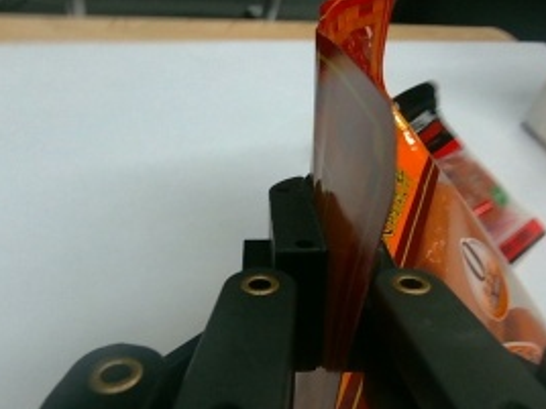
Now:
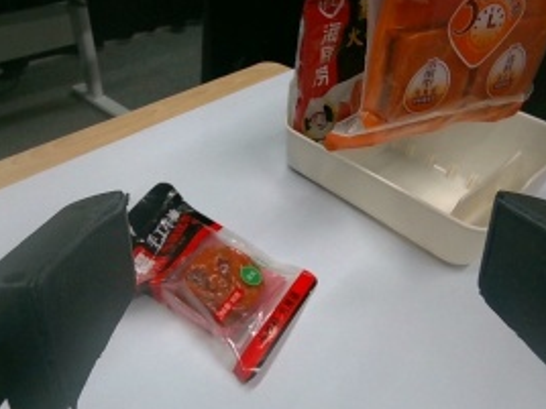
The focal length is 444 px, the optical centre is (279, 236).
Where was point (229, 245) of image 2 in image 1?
[478, 164]
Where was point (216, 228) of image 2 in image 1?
[464, 147]
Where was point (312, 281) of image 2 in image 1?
[541, 231]
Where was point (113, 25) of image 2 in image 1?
out of view
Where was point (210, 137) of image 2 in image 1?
[446, 71]
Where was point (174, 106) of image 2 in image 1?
[410, 33]
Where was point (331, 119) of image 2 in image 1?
out of view
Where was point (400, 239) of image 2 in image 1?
out of view
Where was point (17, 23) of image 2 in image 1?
out of view
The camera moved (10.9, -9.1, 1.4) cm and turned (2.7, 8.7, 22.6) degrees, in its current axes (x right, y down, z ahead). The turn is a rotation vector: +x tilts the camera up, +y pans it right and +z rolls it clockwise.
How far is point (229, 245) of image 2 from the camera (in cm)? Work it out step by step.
Match in image 1: (478, 164)
Lens distortion: small
With the camera's turn undone = (478, 164) rotated by (-2.7, -8.7, -22.6) degrees = (366, 134)
Disparity in x = 366 - 229 = 137 px
Pixels from centre = 366 - 279 = 87 px
Depth = (focal length * move right - pixels from centre * move ahead) / disparity = (444 * 10.9 - 87 * 1.4) / 137 = (4839.6 - 121.8) / 137 = 4717.8 / 137 = 34.4 cm
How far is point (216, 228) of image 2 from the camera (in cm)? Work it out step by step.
Match in image 1: (464, 147)
Lens distortion: small
With the camera's turn undone = (464, 147) rotated by (-2.7, -8.7, -22.6) degrees = (348, 123)
Disparity in x = 348 - 216 = 132 px
Pixels from centre = 348 - 279 = 69 px
Depth = (focal length * move right - pixels from centre * move ahead) / disparity = (444 * 10.9 - 69 * 1.4) / 132 = (4839.6 - 96.6) / 132 = 4743 / 132 = 35.9 cm
